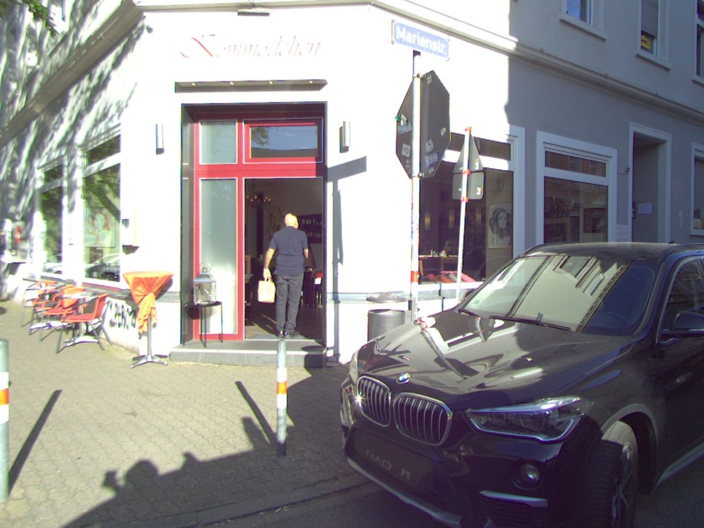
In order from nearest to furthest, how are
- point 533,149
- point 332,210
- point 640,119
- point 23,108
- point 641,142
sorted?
point 332,210 < point 533,149 < point 640,119 < point 641,142 < point 23,108

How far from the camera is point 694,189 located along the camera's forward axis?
11.9m

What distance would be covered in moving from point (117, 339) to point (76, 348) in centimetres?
53

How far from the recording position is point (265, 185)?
15.4 metres

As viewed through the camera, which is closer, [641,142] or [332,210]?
[332,210]

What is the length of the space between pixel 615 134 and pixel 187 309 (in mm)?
8410

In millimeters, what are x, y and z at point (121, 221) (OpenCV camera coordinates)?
(-3195, -577, 7495)

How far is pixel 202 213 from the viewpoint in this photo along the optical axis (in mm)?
7331

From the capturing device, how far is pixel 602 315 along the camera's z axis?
5159 millimetres

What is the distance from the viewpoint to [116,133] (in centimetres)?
812

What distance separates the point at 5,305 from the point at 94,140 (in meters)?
6.62

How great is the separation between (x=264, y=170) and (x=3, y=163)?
1264 centimetres

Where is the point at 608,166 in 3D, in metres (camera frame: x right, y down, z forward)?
(4.97, -1.83, 9.89)

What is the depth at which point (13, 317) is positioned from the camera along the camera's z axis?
10989 millimetres

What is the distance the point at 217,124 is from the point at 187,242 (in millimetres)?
1608

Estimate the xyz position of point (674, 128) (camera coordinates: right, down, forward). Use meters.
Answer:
(7.17, -2.89, 11.25)

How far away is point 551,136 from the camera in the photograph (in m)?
8.78

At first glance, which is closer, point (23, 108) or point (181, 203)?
point (181, 203)

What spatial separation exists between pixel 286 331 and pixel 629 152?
923cm

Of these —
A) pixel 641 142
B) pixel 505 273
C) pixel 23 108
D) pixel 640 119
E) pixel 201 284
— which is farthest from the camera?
pixel 23 108

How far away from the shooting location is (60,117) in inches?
421

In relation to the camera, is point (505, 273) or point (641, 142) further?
point (641, 142)

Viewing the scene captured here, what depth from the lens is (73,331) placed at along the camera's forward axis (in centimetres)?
842
